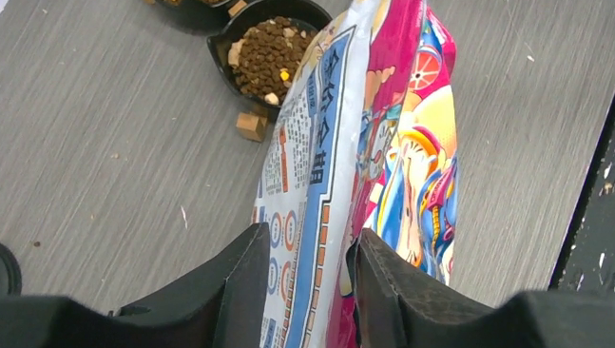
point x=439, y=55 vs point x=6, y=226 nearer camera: point x=439, y=55
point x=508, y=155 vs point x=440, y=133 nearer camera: point x=440, y=133
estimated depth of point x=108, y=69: 487 millimetres
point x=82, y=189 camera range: 460 millimetres
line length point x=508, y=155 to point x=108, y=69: 464 millimetres
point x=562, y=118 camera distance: 440 millimetres
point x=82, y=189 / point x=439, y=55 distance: 413 millimetres
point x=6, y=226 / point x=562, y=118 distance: 623 millimetres
